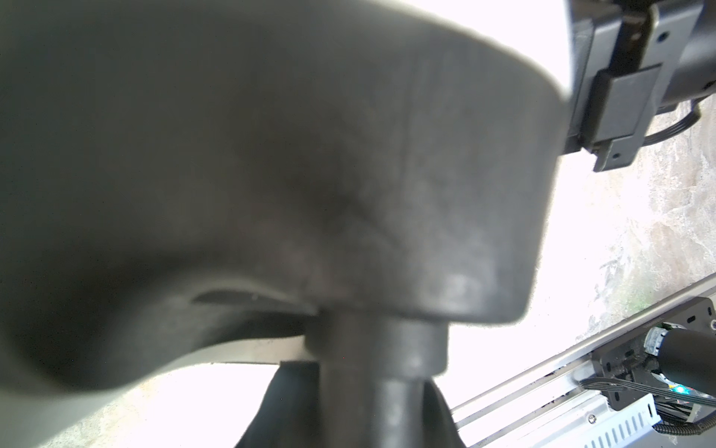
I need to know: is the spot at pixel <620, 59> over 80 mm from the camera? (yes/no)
Yes
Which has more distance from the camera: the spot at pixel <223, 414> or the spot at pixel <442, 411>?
The spot at pixel <223, 414>
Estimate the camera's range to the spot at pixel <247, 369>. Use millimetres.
239 mm
